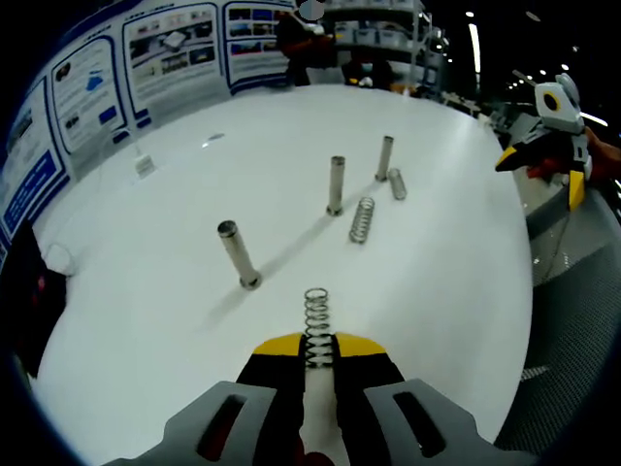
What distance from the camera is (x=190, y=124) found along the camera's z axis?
0.523 meters

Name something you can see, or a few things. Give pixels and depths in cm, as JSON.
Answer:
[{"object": "spring", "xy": [316, 309], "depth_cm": 13.3}]

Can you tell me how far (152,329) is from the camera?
0.370ft

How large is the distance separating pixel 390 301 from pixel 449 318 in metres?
0.052

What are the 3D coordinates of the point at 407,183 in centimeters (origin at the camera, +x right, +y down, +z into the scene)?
(12.0, -6.9, 23.9)

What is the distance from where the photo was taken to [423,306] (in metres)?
0.131

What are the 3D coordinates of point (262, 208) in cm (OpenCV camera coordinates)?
(-5.2, -3.0, 20.5)

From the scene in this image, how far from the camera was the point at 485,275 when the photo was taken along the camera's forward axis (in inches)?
5.68

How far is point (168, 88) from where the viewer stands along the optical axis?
1129mm

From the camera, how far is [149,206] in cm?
21.7

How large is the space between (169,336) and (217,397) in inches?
4.07

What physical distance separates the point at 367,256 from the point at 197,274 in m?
0.142

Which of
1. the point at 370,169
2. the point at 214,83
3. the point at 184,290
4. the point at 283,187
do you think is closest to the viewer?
the point at 184,290

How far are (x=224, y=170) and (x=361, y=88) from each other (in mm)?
1225

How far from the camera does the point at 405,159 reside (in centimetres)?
29.1

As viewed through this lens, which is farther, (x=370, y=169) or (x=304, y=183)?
(x=370, y=169)

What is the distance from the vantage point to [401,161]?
28.3cm

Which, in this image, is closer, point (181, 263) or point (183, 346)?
point (183, 346)
